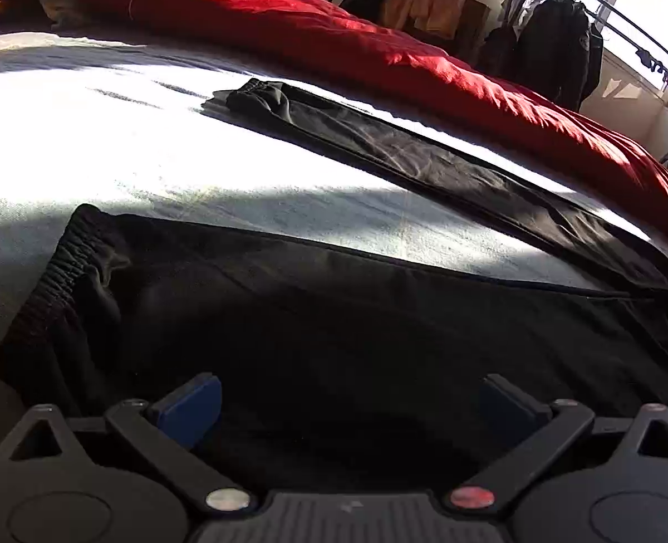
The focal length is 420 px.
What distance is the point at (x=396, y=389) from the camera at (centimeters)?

20.9

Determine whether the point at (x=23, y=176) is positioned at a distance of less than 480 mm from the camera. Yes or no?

Yes.

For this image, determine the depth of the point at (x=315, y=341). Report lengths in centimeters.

21.6

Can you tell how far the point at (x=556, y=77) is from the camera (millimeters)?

1449

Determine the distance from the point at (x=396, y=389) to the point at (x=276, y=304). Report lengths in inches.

3.1

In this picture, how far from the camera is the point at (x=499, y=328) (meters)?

0.280

